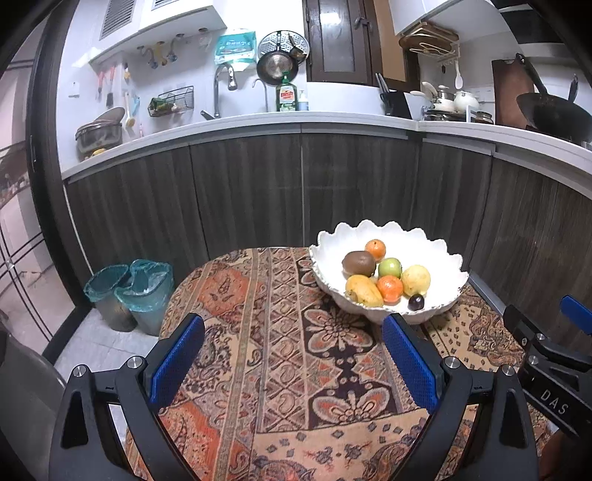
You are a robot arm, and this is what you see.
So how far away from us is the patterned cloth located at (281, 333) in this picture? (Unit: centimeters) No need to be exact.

31

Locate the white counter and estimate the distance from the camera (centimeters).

(258, 122), 65 cm

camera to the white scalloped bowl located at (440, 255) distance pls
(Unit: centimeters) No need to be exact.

38

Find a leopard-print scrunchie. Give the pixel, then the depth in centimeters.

Not found.

